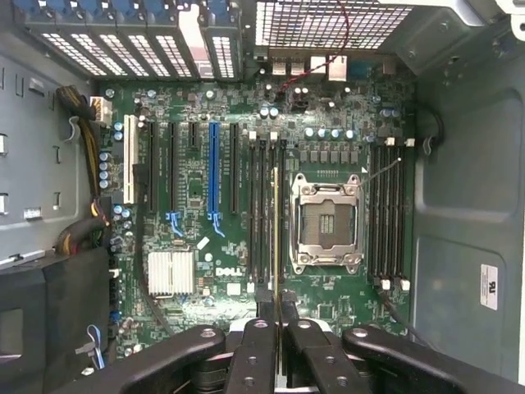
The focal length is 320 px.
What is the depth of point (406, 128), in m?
0.336
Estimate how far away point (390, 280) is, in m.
0.327
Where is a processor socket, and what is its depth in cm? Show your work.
Location: (326, 227)
Endpoints: (326, 184), (326, 265)
Apparent size = 265 − 184 = 81 px
Physical size ≈ 8.3 cm
Depth = focal length × physical size / apparent size = 320 × 8.3 / 81 = 32.8 cm
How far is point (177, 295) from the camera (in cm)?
33.1
